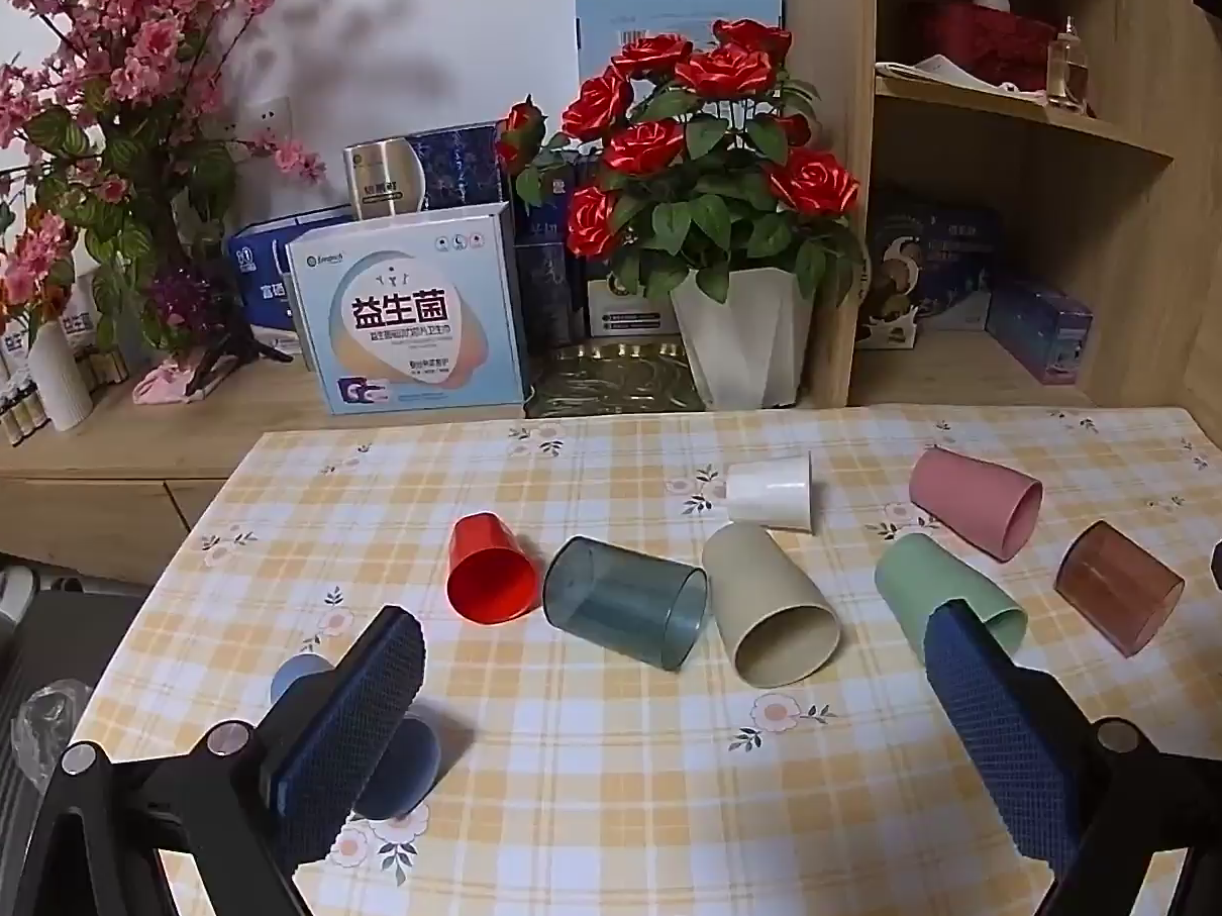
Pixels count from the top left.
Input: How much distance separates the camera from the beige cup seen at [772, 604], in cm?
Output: Somewhere near 35.1 cm.
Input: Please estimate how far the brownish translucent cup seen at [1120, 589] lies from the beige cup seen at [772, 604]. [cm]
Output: ~26.7 cm
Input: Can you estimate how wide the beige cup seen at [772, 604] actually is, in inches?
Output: Roughly 2.5 in.
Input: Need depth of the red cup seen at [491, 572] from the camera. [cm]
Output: The camera is 44.2 cm from the red cup seen at [491, 572].
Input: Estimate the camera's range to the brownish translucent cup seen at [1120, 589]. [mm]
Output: Maybe 353 mm.
